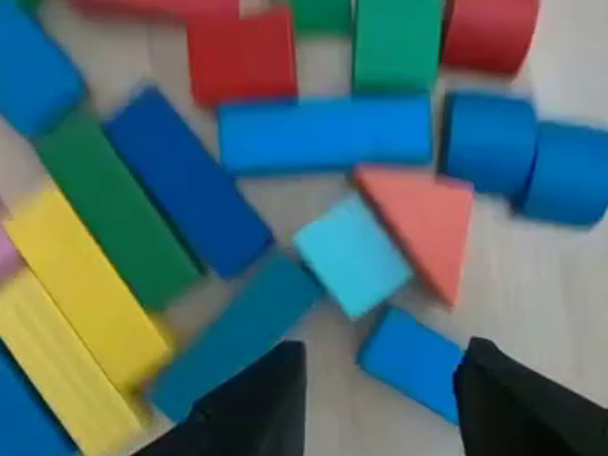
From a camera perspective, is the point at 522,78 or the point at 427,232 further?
the point at 522,78

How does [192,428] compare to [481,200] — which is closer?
[192,428]

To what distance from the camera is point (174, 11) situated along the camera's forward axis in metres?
0.217

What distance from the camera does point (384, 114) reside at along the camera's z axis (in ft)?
0.677

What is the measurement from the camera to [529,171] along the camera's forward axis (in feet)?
0.665

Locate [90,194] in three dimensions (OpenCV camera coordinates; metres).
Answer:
(-0.076, -0.012, 0.213)

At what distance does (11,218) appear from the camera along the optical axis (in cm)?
21.4

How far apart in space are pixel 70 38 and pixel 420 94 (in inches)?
5.27

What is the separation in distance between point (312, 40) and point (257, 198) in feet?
0.208

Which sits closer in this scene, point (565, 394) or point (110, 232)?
point (565, 394)

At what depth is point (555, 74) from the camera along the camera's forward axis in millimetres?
220

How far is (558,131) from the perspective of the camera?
201mm

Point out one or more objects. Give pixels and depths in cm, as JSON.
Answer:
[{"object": "small blue block", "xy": [411, 365], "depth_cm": 20.5}]

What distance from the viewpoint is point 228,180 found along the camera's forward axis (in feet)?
0.696

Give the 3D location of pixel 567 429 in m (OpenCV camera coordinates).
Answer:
(0.032, 0.024, 0.067)

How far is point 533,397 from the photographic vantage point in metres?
0.077

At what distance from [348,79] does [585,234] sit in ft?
0.355

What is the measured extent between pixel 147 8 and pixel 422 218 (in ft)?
0.405
